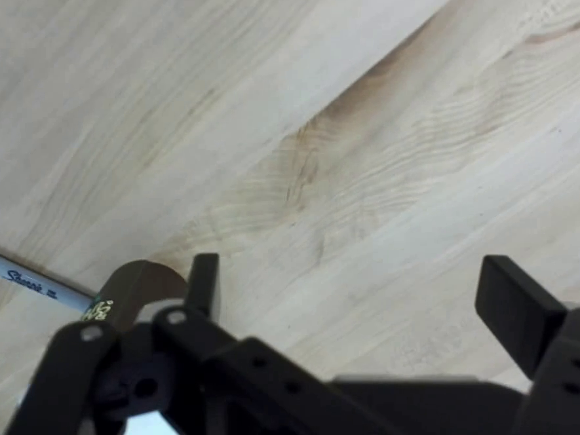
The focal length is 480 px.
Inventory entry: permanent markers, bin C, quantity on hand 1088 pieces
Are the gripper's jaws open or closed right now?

The gripper is open.

At what distance from the camera does the point at 73,405 appear? Answer in a sentence.

Measured from the camera, the point at 73,405 is 3.3 inches away.

what's the real distance the point at pixel 137,287 to the marker at pixel 24,280
Answer in a sentence.

Taking depth into account, the point at pixel 137,287 and the marker at pixel 24,280 are 3.5 inches apart.

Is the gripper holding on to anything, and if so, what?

Nothing that can be seen between its fingers

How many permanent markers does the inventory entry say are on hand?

1088 pieces

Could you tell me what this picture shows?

A black robot gripper is over a pale wood-grain surface, with a Sharpie marker and a dark brown rounded object near the left edge.

